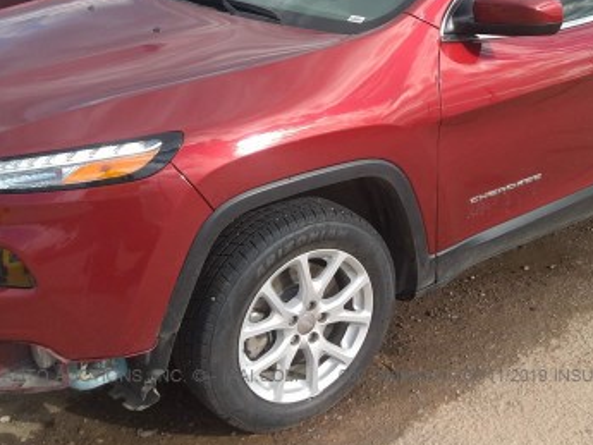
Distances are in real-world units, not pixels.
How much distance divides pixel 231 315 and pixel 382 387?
0.83 metres

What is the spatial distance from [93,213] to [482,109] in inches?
52.7

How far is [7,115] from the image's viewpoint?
2.27m

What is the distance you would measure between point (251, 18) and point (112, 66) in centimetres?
59

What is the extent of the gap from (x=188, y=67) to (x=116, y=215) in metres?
0.55

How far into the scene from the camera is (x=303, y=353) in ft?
8.84

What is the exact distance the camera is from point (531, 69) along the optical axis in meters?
2.80

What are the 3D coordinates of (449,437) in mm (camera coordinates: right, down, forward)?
(502, 701, 2690)

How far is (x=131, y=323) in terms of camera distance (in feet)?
7.34

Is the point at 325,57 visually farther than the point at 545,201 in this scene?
No

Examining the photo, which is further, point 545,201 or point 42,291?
point 545,201

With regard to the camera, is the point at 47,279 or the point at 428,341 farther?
the point at 428,341

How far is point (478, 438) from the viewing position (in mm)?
2681

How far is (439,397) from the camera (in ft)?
9.45

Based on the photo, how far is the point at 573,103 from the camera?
117 inches

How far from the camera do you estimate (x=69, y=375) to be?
2.32 meters

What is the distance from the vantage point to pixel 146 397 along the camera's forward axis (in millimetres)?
2412

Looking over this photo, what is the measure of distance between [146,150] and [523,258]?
227 centimetres

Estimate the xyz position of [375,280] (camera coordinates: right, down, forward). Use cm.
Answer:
(26, 19, 268)

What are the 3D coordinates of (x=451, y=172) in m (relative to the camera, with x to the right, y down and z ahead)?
(0.52, -0.17, 2.70)

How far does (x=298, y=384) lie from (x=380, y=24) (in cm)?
120
